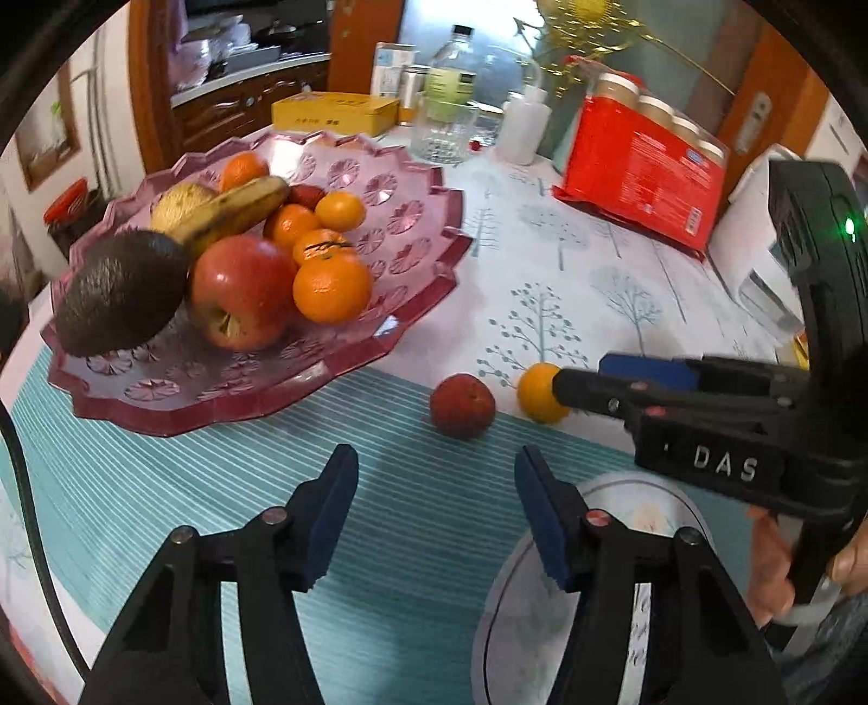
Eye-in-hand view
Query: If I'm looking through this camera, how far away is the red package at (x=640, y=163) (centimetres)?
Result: 31 cm
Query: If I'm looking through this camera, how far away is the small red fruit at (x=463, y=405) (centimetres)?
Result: 16 cm
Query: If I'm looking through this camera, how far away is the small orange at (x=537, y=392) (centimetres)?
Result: 18 cm
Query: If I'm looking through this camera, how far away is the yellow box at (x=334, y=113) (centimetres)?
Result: 36 cm
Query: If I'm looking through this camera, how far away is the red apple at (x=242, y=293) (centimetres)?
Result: 14 cm
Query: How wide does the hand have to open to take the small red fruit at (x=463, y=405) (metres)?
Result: 0.03 m
